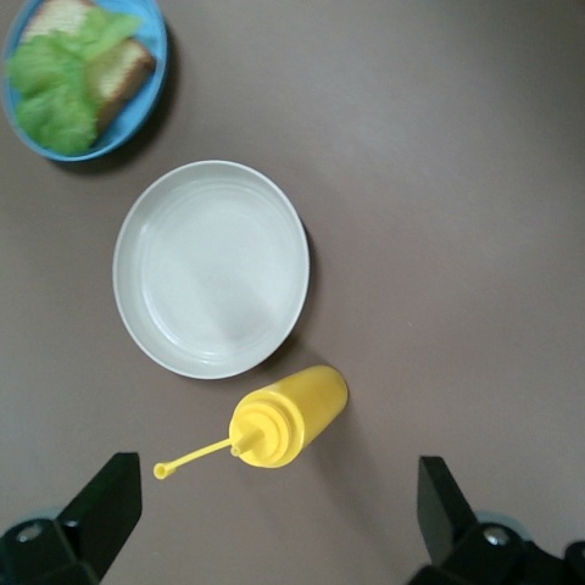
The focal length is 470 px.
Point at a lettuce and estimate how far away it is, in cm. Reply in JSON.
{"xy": [53, 67], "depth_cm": 46.2}
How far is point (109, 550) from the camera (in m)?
0.125
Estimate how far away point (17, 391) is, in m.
0.515
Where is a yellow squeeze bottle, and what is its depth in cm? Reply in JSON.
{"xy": [280, 417], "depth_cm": 27.5}
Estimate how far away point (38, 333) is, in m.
0.510
